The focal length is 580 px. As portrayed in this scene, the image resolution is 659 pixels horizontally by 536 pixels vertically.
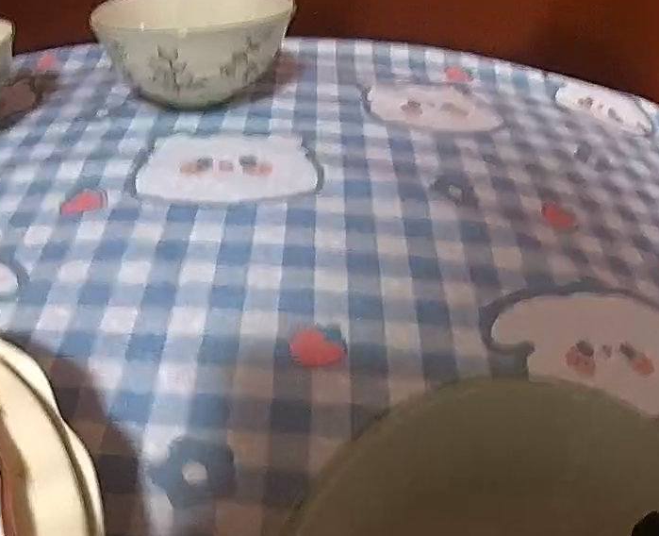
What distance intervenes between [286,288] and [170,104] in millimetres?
199

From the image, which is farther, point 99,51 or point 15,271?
point 99,51

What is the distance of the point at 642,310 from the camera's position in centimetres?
27.9

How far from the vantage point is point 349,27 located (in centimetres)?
48.6

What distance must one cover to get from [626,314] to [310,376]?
17.1 centimetres

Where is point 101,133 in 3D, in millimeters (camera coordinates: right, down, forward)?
(-142, -95, 353)

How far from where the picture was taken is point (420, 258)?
0.28 meters

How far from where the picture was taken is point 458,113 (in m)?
0.41

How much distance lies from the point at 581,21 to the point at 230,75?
331 millimetres

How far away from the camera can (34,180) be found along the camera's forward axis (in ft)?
1.02

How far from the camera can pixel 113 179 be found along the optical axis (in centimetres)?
31.1

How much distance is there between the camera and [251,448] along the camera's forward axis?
0.20m

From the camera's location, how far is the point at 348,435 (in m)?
0.20

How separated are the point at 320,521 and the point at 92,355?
0.489 feet

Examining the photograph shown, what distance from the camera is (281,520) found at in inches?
6.93

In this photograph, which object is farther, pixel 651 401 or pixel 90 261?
pixel 90 261

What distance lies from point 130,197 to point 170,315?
0.309 feet

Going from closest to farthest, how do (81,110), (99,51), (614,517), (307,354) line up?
1. (614,517)
2. (307,354)
3. (81,110)
4. (99,51)

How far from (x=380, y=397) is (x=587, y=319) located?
0.12m

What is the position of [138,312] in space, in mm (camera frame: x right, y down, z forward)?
(-81, 17, 238)

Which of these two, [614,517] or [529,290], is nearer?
[614,517]

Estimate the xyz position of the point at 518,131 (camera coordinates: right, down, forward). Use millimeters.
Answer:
(137, -106, 406)

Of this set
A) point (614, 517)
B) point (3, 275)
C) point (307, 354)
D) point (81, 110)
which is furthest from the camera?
point (81, 110)
